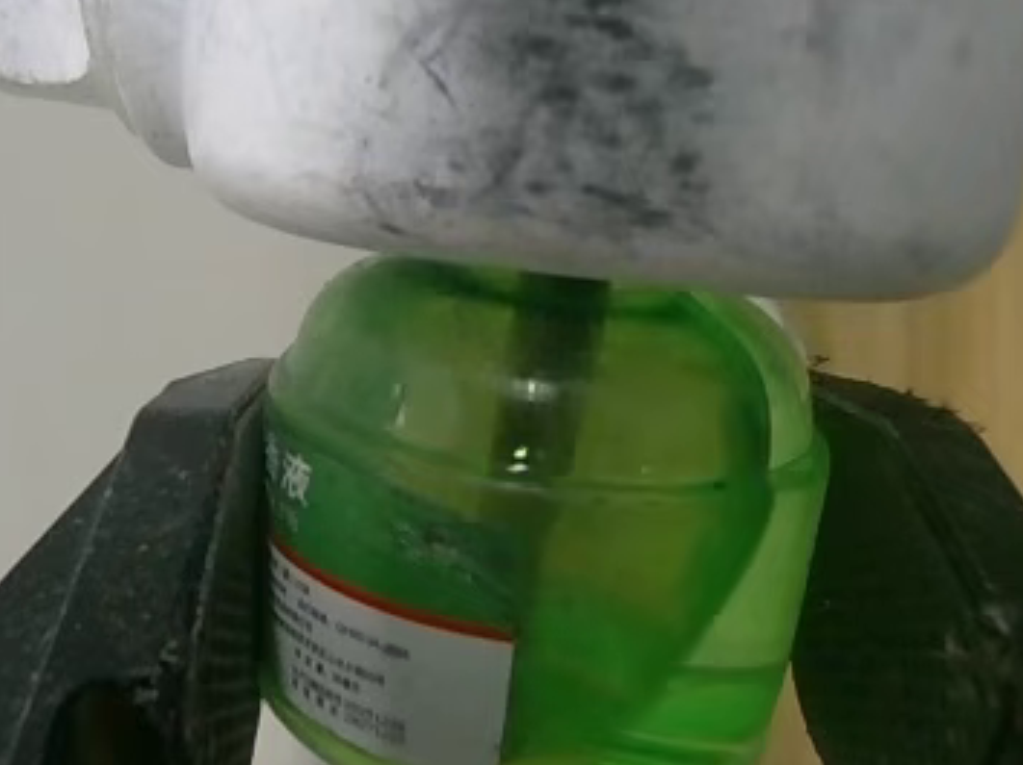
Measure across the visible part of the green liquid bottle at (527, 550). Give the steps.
Actual size ≈ 3.6 cm
Endpoints: (270, 520), (804, 583)
Size in the image = sqrt((804 - 270)^2 + (583 - 520)^2) = 538 px
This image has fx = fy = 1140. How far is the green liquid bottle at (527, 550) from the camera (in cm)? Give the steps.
Distance = focal length * actual size / size in the image = 1140 * 3.6 / 538 = 7.6 cm
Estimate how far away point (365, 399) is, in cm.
7.2
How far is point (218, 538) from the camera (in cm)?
7.1
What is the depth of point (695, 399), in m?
0.070
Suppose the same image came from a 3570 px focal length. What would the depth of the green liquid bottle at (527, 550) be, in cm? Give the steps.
Distance = focal length * actual size / size in the image = 3570 * 3.6 / 538 = 23.9 cm
